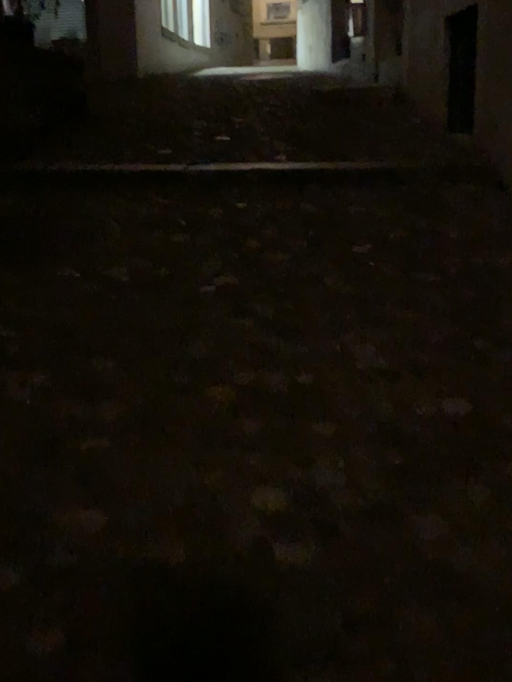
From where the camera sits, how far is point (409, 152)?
4519mm

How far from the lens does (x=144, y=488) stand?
1.88 meters

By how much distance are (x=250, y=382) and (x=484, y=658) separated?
1072 mm

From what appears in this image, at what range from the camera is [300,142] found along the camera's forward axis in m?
4.79

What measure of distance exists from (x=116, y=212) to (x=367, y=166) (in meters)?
1.50

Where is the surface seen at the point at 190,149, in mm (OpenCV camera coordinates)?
(-412, -1202, 4667)

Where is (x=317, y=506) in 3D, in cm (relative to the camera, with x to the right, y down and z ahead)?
(15, 40, 184)

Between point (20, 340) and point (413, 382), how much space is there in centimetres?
128

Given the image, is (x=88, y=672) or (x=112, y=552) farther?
(x=112, y=552)

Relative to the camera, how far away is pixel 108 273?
3013 mm

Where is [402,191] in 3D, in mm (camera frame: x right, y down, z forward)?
(768, -781, 3897)

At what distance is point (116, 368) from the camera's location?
7.75 feet

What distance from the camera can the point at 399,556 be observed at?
5.56ft

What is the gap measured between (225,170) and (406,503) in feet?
9.35

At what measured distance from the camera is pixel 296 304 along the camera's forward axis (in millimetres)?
2766

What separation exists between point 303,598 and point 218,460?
488mm

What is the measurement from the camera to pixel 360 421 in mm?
2134

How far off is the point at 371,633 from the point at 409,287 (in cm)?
159

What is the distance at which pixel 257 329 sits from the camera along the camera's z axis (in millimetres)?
2604
